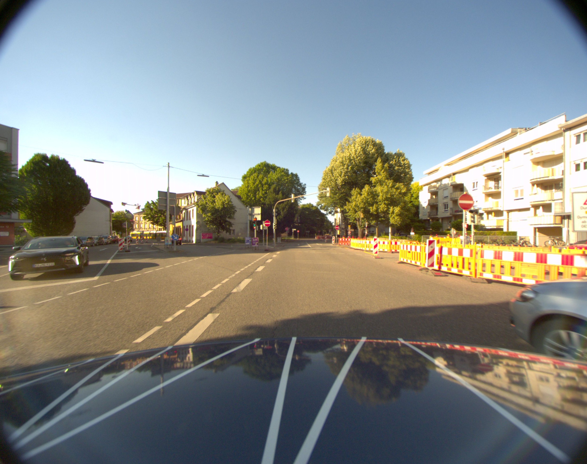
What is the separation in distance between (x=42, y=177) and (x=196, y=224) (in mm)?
26685

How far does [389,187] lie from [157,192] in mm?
26655

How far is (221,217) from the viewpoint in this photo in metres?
36.3

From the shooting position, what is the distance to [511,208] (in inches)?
1069

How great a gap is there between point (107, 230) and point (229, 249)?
144 ft

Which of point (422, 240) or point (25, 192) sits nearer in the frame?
point (25, 192)

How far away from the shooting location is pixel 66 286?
7131mm

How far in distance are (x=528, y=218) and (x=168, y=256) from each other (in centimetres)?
3862

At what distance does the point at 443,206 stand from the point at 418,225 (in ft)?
19.1

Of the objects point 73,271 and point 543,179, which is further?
point 543,179

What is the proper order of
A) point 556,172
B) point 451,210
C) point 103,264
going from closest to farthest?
point 103,264
point 556,172
point 451,210

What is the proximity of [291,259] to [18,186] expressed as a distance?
2343cm

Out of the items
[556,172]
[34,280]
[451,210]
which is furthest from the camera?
[451,210]

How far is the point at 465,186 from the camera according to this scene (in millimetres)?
34708

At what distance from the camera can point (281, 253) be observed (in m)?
18.3

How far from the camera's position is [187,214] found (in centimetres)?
4357

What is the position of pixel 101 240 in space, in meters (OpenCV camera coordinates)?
(-34.12, 1.11, 36.40)

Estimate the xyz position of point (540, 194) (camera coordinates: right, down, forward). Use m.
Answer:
(27.42, -4.43, 23.01)

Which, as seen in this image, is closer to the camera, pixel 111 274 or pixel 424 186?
pixel 111 274

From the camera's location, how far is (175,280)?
300 inches

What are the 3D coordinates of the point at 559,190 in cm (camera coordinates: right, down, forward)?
(2919, -480, 2269)

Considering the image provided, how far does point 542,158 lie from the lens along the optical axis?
23.6m

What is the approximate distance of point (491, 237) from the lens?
25.8 meters
